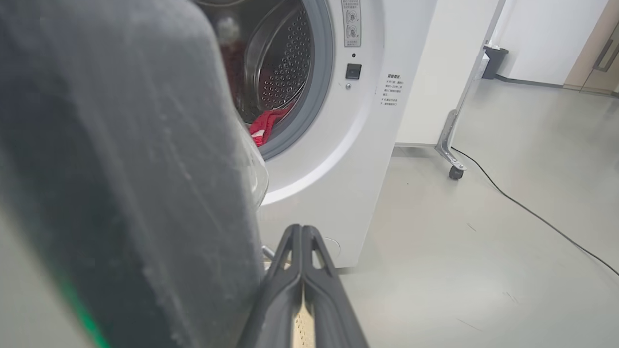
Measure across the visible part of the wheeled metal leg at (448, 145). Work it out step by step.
True size ≈ 23.6 cm
Edge pixels: (445, 123), (453, 179)
Apparent size = sqrt((453 - 445)^2 + (179 - 123)^2) = 57 px
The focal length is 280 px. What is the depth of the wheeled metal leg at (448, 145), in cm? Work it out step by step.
Distance from the camera = focal length * true size / apparent size = 280 * 23.6 / 57 = 115.9 cm
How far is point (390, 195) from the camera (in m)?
0.967
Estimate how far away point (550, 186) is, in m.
1.148
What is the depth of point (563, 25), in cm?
243.2
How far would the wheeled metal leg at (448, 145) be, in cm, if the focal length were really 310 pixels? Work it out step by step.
Distance from the camera = focal length * true size / apparent size = 310 * 23.6 / 57 = 128.4 cm
